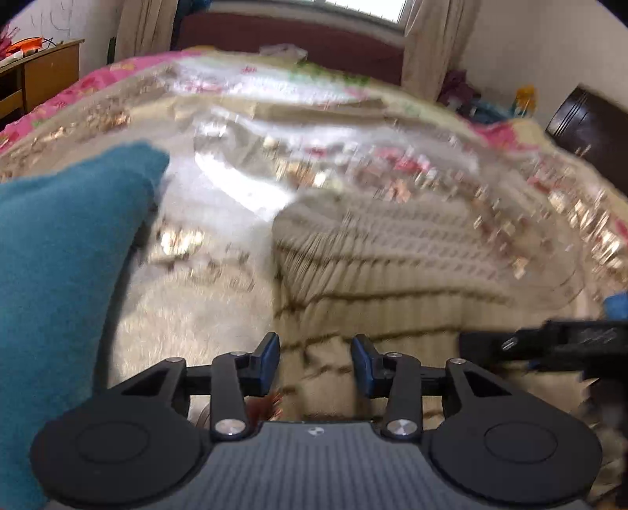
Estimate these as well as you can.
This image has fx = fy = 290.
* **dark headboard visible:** yes
